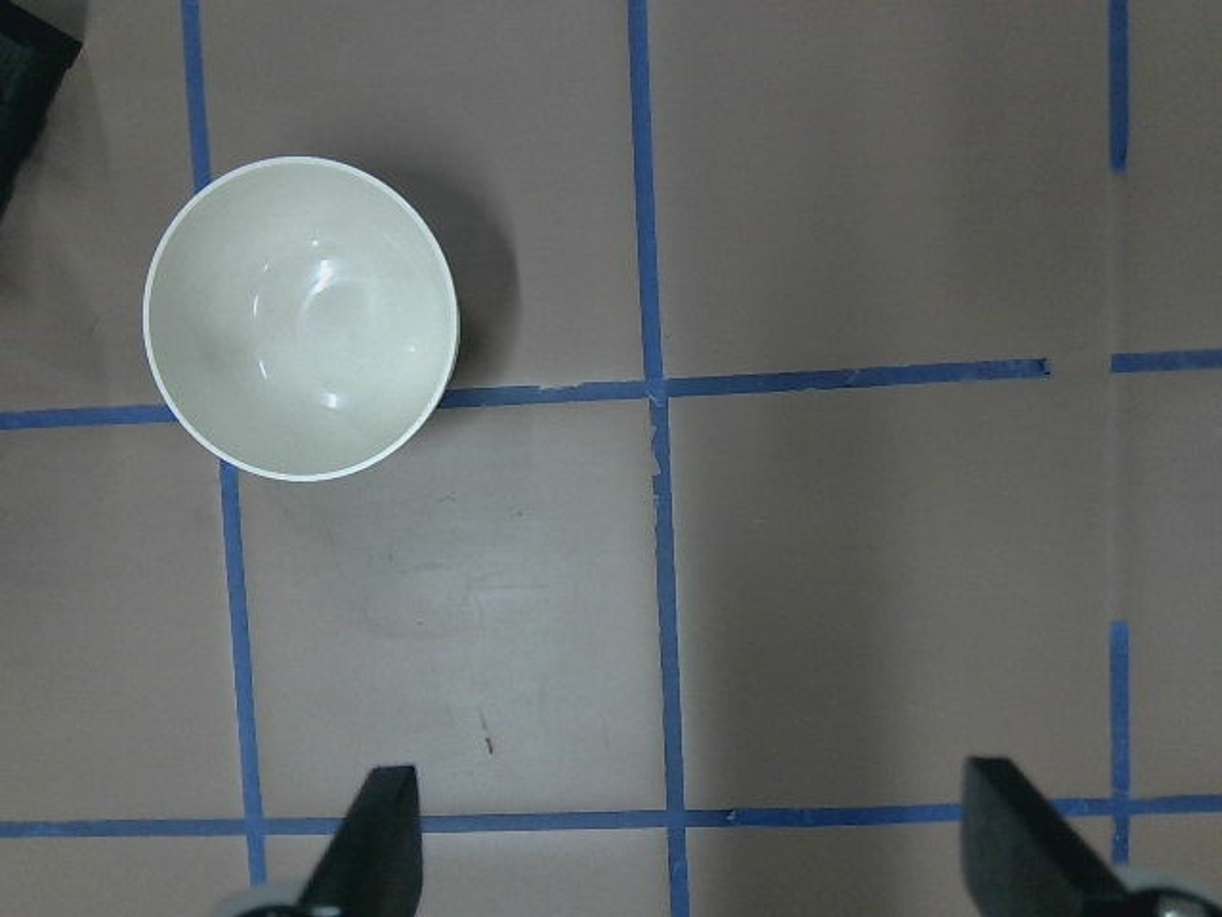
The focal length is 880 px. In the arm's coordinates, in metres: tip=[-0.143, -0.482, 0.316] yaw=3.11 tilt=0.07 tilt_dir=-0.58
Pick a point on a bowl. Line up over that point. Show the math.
Bowl: pixel (302, 316)
Going straight down, the gripper lands at: (674, 526)
Gap right in the image ≈ -0.199 m
Gap up in the image ≈ 0.116 m
Image right, in the arm's axes = (cos(yaw), sin(yaw)) = (cos(3.11), sin(3.11)) = (-1.000, 0.032)
Image up, in the arm's axes = (-sin(yaw), cos(yaw)) = (-0.032, -1.000)
Move = gap right × image right + gap up × image up = -0.199 × (-1.000, 0.032) + 0.116 × (-0.032, -1.000) = (0.195, -0.122) m
New position = tip + move = (-0.143, -0.482) + (0.195, -0.122) = (0.052, -0.604) m
Distance to move = √(0.195² + (-0.122)²) = 0.230 m
Lined up to begin with (within 0.02 m)? 0.230 ≥ 0.02, so no
